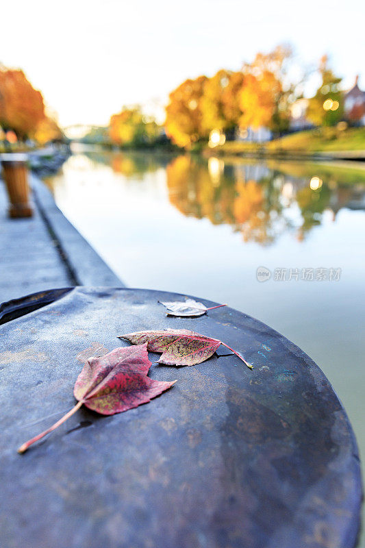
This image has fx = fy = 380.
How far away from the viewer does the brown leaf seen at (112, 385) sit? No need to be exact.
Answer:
Maybe 10 in.
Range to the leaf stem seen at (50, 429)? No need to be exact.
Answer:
It's roughly 9 in from the lens.
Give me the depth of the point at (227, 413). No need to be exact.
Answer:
10 in from the camera.
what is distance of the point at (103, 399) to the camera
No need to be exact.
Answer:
10 in, roughly.
